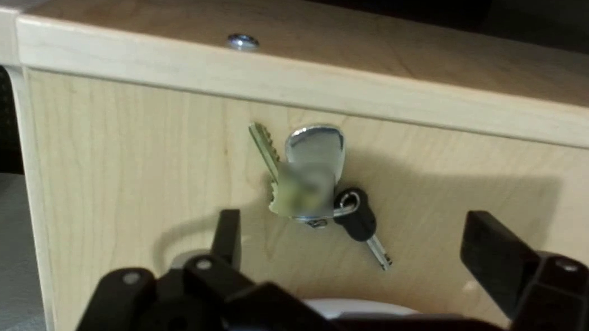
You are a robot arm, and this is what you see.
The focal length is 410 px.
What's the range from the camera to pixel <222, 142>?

17.6 cm

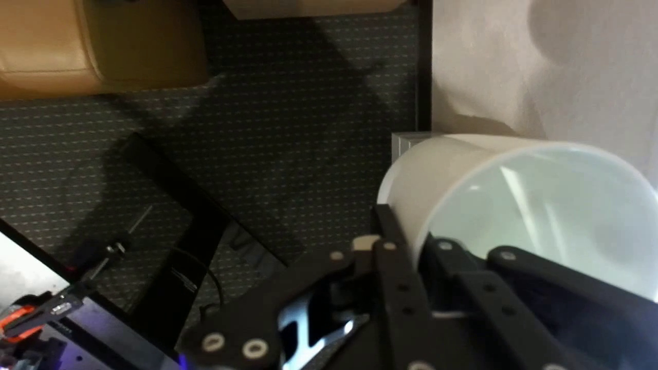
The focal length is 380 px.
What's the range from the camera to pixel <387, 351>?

7.6 cm

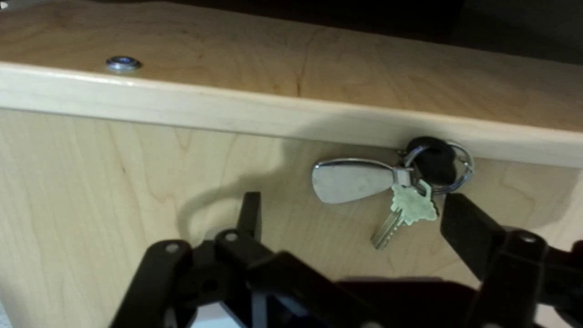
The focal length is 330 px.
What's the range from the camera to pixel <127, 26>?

19.1 cm

